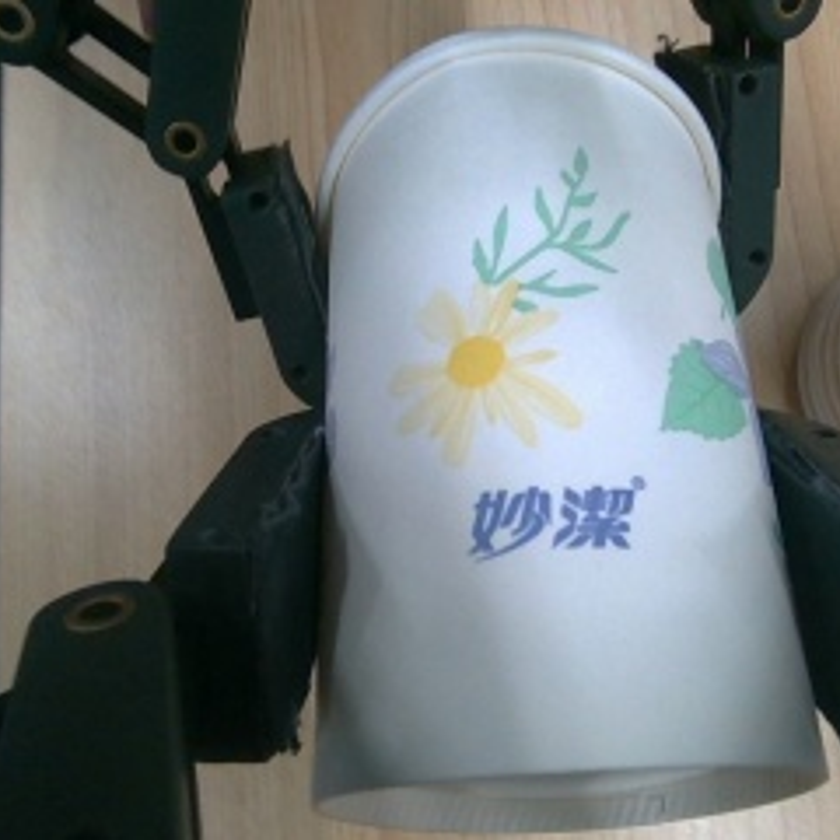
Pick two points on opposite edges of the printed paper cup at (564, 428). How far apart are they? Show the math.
Actual size ≈ 4.5 cm
Endpoints: (327, 428), (757, 428)
Size in pixels = 757 - 327 = 430 px
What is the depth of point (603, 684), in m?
0.063
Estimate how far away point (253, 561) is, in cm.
6.5
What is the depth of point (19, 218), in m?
0.207
